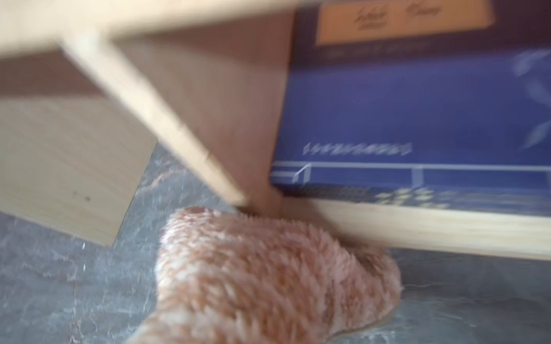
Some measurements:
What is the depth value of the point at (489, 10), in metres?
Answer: roughly 0.135 metres
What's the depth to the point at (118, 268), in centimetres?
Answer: roughly 31.3 centimetres
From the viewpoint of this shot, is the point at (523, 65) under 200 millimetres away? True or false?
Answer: true
